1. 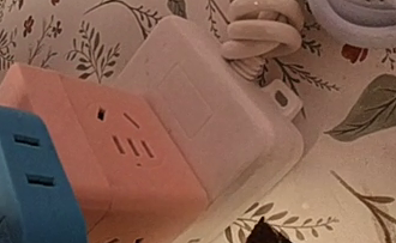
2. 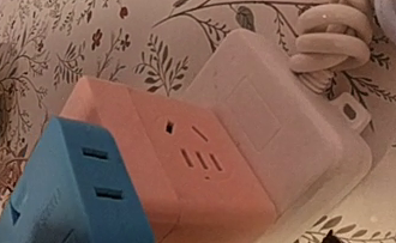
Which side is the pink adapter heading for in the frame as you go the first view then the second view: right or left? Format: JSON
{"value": "right"}
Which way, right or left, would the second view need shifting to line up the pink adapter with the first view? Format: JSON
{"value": "left"}
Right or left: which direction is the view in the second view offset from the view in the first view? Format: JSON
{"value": "left"}
